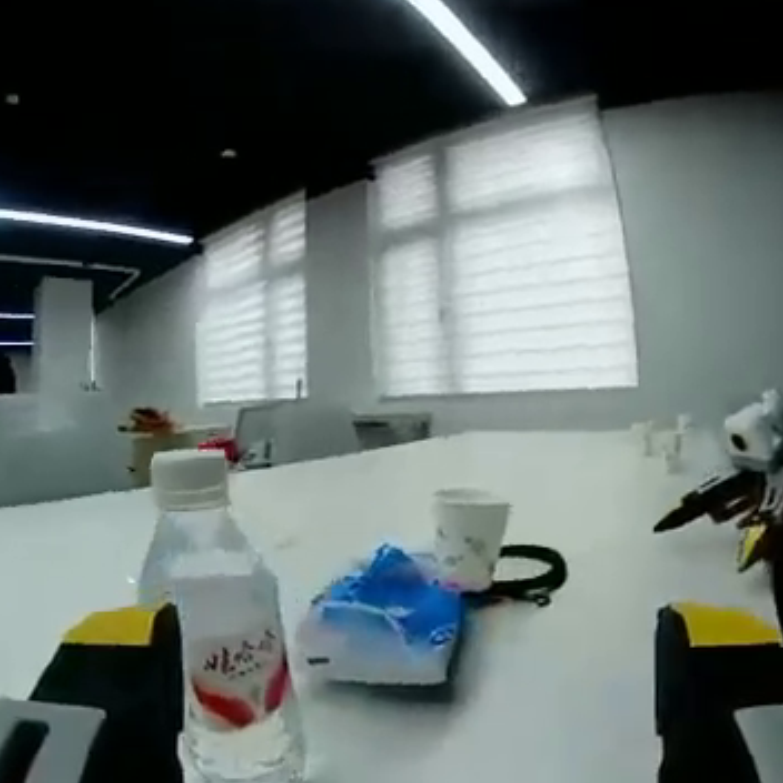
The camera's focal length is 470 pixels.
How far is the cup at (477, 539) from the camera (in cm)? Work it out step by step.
Real size ≈ 5.6 cm
Edges: (437, 539), (501, 539)
Size in the image = 501 - 437 = 64 px
Distance = focal length * real size / size in the image = 470 * 5.6 / 64 = 41.1 cm
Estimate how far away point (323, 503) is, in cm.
84.2
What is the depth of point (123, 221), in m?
3.515
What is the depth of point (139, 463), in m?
2.793
